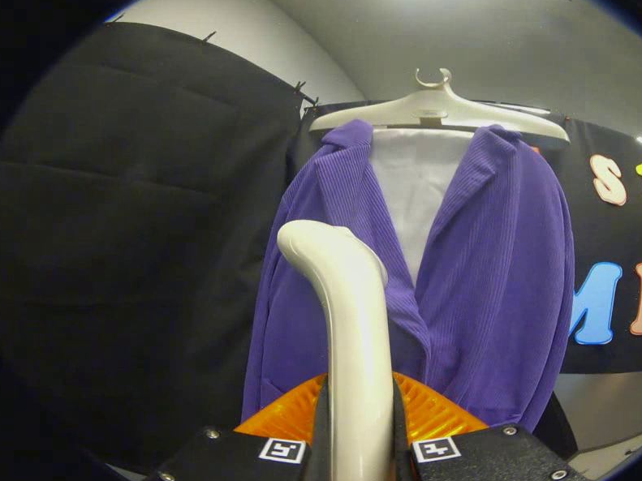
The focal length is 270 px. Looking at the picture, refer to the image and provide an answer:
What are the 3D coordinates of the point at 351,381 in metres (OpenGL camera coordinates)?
(0.011, -0.067, -0.096)

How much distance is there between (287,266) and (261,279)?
60 millimetres

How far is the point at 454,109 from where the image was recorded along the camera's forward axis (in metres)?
0.282

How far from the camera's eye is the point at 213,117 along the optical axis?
29.78 inches

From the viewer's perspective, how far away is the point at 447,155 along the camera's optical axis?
0.263 meters

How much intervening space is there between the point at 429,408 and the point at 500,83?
10.947 feet

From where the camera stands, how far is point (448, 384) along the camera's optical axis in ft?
0.625

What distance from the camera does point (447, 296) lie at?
222 millimetres

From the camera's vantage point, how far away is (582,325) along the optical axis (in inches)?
18.34

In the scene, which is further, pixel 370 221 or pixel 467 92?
pixel 467 92

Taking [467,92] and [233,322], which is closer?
[233,322]

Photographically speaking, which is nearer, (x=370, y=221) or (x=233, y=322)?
(x=370, y=221)

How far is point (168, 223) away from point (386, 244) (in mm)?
626

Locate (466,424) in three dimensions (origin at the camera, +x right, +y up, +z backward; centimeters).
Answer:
(5.0, -7.7, -6.3)

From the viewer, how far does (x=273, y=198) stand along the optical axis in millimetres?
1006

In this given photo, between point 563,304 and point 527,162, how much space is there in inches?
7.06

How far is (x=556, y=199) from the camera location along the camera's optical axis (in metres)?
0.194

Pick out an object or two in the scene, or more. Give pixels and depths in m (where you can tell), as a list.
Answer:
- white panel (411, 192): 0.279 m
- steamer (351, 345): 0.107 m
- pale hanger (437, 106)
- black booth wall (140, 216): 0.564 m
- jacket (497, 281): 0.197 m
